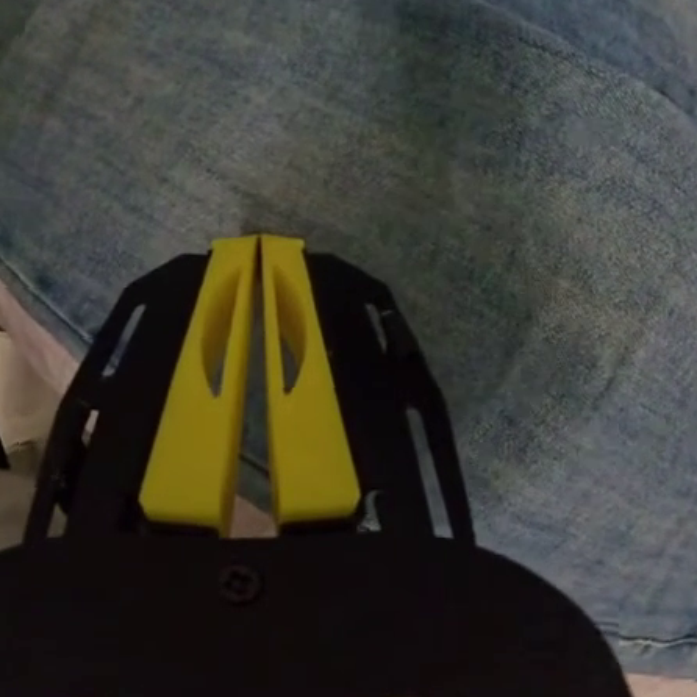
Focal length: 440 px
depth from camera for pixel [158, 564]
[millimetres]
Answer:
51 millimetres
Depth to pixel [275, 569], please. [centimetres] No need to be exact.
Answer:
5 centimetres
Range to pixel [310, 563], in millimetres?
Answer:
55 millimetres
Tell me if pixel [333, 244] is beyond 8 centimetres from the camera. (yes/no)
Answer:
yes
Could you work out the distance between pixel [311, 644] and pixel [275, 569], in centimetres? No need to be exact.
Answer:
1 centimetre
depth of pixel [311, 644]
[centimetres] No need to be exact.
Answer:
5 centimetres
